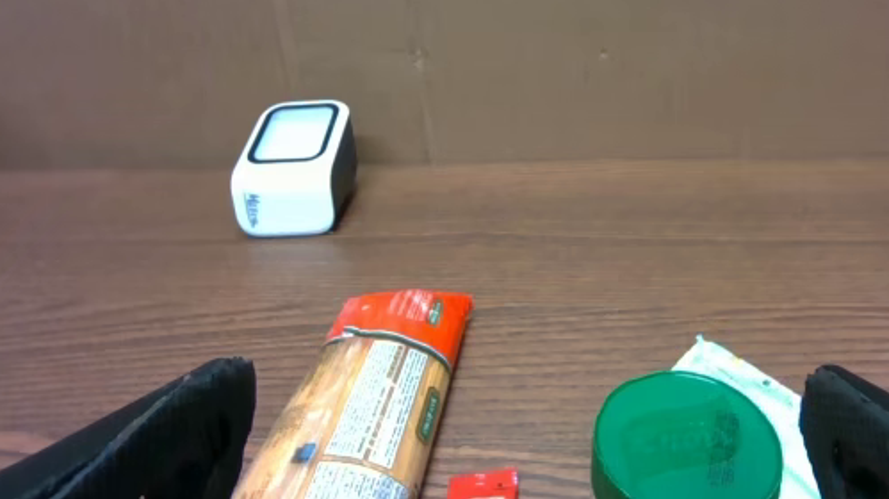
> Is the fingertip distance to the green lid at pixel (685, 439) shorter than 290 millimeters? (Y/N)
Y
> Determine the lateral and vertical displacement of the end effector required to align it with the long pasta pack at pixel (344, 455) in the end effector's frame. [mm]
Approximately 83 millimeters to the left and 151 millimeters down.
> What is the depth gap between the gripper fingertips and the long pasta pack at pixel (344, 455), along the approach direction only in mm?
The long pasta pack at pixel (344, 455): 113 millimeters.
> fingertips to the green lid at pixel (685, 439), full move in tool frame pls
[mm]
Measured from the fingertips in the tool frame, the green lid at pixel (685, 439) lies 54 millimeters to the right, 92 millimeters down and 71 millimeters forward.
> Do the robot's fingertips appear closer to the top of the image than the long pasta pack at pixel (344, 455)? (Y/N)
Y.
